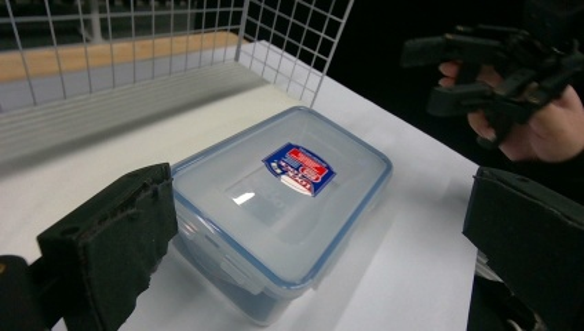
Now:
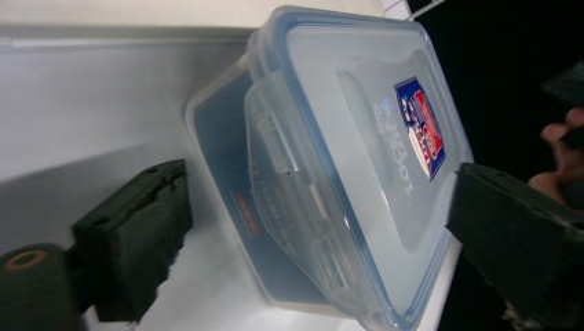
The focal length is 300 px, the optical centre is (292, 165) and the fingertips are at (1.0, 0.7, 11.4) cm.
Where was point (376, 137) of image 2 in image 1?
[255, 200]
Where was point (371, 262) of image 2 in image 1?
[252, 258]
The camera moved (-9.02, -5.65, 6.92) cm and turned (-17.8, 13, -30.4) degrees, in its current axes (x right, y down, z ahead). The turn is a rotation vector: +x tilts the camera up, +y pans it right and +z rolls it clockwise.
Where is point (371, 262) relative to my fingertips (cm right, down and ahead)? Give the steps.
In image 1: (252, 258)
Lens distortion: small
Without the rotation = (252, 258) rotated by (17.8, -13, 30.4) degrees = (165, 117)
Shift in x = 165 − 371 = -206 px
Pixels from centre = 165 − 292 = -127 px
Depth = (focal length × move right − pixels from centre × move ahead) ÷ shift = (300 × (-9.02) − (-127) × 6.92) ÷ (-206) = (-2706 − (-878.84)) ÷ (-206) = -1827.16 ÷ (-206) = 8.9 cm
Right of the camera = (x − centre x) × depth ÷ focal length = (371 − 292) × 8.9 ÷ 300 = 2.3 cm
Down from the camera = (y − centre y) × depth ÷ focal length = (262 − 165) × 8.9 ÷ 300 = 2.9 cm
Offset = (right, down, depth) − fingertips = (2.3, 2.9, 8.9) − (1.0, 0.7, 11.4) = (1.3, 2.2, -2.5) cm
Would the fingertips close on that exact spot? maybe
